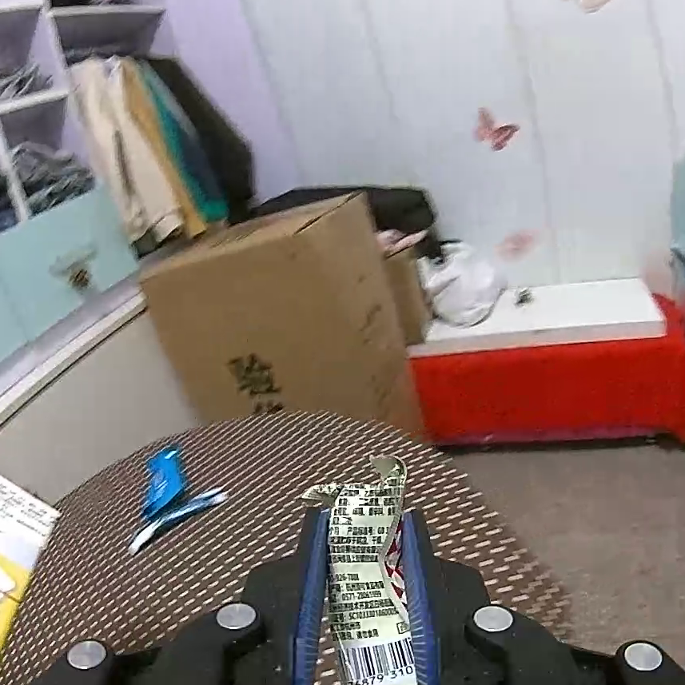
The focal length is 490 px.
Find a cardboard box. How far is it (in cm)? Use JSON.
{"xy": [400, 268], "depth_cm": 122.9}
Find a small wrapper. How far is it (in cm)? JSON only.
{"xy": [369, 621], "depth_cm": 10.1}
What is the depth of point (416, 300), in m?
1.29
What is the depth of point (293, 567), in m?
0.10
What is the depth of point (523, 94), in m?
1.12
